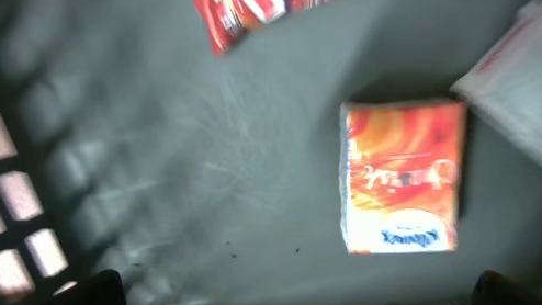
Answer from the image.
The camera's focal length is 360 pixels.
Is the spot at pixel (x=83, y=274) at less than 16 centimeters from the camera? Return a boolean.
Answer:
False
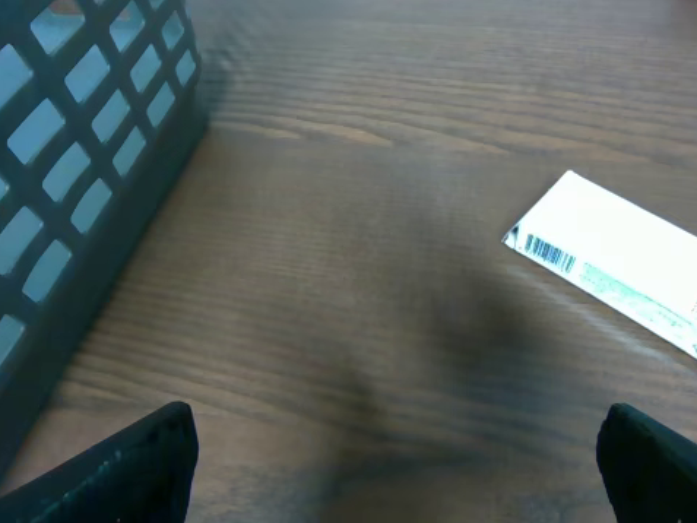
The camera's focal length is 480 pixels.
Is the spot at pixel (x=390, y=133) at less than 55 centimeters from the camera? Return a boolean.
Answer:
True
